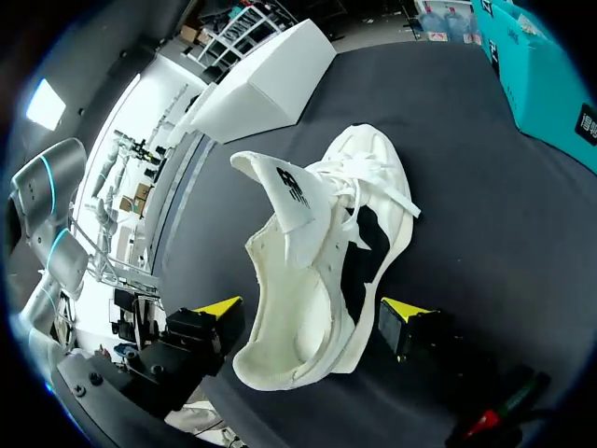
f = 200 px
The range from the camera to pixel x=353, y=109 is 28 cm.
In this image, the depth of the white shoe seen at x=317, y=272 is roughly 11 cm.
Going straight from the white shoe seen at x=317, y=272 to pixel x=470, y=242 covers 16 cm.
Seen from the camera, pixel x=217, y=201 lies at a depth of 46 cm.
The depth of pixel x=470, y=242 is 15 cm.
